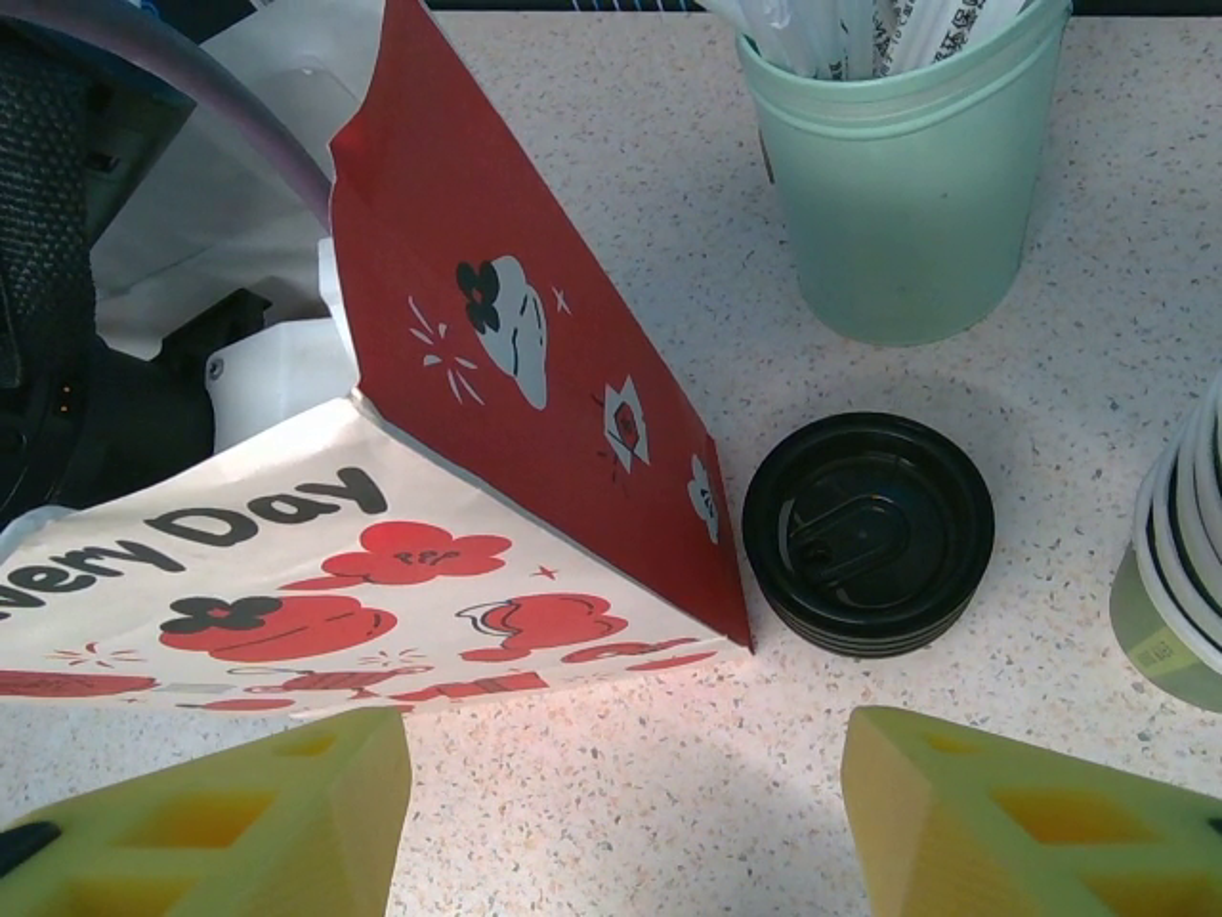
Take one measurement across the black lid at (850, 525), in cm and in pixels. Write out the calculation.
Real span ~ 8.8 cm
Endpoints: (755, 477), (974, 587)
Span in pixels = sqrt((974 - 755)**2 + (587 - 477)**2) = 245 px
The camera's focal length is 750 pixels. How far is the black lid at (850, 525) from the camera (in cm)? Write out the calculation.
Distance from the camera = focal length * real span / span in pixels = 750 * 8.8 / 245 = 26.9 cm
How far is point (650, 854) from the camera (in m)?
0.314
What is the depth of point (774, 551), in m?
0.289
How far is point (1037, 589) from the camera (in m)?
0.299
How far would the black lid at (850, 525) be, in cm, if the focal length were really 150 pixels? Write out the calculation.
Distance from the camera = focal length * real span / span in pixels = 150 * 8.8 / 245 = 5.4 cm
